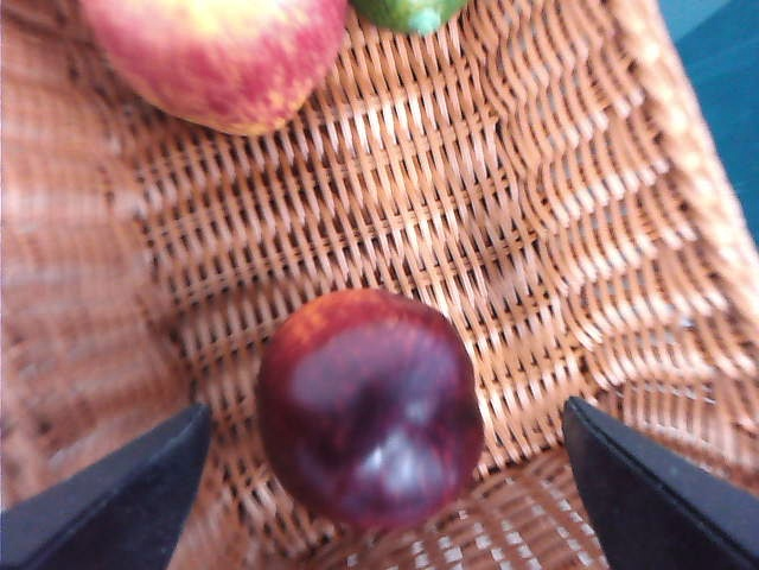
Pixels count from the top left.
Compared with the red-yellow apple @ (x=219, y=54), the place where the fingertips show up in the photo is lower.
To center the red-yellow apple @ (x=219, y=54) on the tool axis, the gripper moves 42 millimeters left and 78 millimeters up.
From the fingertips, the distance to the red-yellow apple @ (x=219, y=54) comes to 96 millimeters.
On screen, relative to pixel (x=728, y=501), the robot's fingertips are higher.
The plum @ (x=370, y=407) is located 6 millimeters from the end effector's fingertips.
